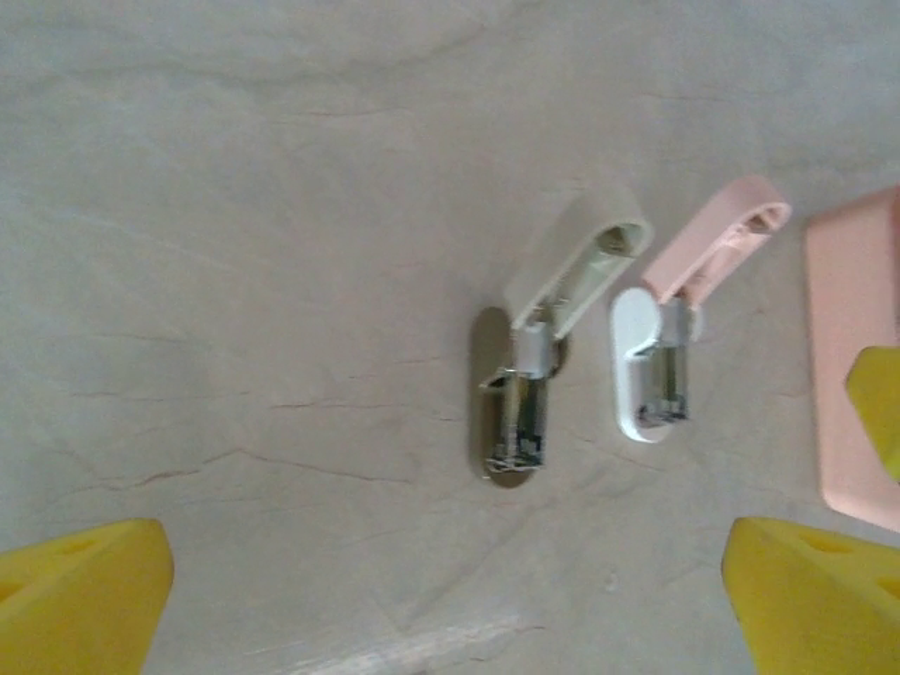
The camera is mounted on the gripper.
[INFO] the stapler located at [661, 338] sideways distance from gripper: Right by 9 cm.
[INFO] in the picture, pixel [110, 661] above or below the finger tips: Below.
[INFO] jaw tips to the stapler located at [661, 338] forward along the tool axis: 14 cm.
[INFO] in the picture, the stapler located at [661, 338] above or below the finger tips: Above.
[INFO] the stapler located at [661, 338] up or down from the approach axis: Down.
